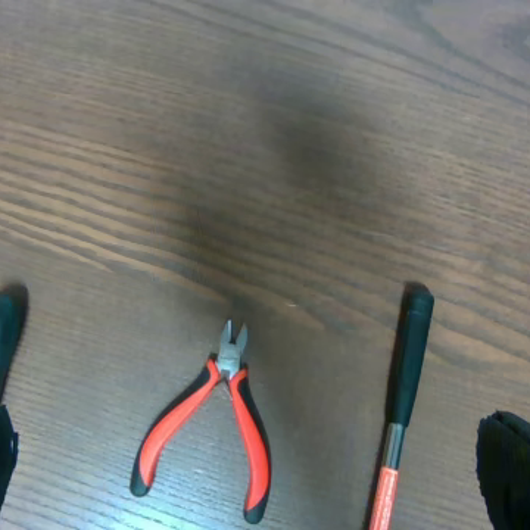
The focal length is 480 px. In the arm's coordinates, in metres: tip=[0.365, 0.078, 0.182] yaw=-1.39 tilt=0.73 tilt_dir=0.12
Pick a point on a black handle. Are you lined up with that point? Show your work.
Black handle: pixel (3, 311)
Going straight down, the gripper lands at: (225, 411)
Offset right in the image ≈ -0.127 m
Offset up in the image ≈ 0.053 m
Image right, in the arm's axes = (cos(yaw), sin(yaw)) = (cos(-1.39), sin(-1.39)) = (0.180, -0.984)
Image up, in the arm's axes = (-sin(yaw), cos(yaw)) = (0.984, 0.180)
Move = offset right × image right + offset up × image up = -0.127 × (0.180, -0.984) + 0.053 × (0.984, 0.180) = (0.029, 0.135) m
New position = tip + move = (0.365, 0.078) + (0.029, 0.135) = (0.394, 0.213) m
Distance to move = √(0.029² + 0.135²) = 0.138 m
Lined up (within 0.02 m)? 0.138 ≥ 0.02, so no
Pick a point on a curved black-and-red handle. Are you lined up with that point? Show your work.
Curved black-and-red handle: pixel (180, 410)
Going straight down, the gripper lands at: (225, 411)
Offset right in the image ≈ -0.026 m
Offset up in the image ≈ 0.001 m
Image right, in the arm's axes = (cos(yaw), sin(yaw)) = (cos(-1.39), sin(-1.39)) = (0.180, -0.984)
Image up, in the arm's axes = (-sin(yaw), cos(yaw)) = (0.984, 0.180)
Move = offset right × image right + offset up × image up = -0.026 × (0.180, -0.984) + 0.001 × (0.984, 0.180) = (-0.004, 0.026) m
New position = tip + move = (0.365, 0.078) + (-0.004, 0.026) = (0.361, 0.104) m
Distance to move = √((-0.004)² + 0.026²) = 0.026 m
Lined up (within 0.02 m)? 0.026 ≥ 0.02, so no
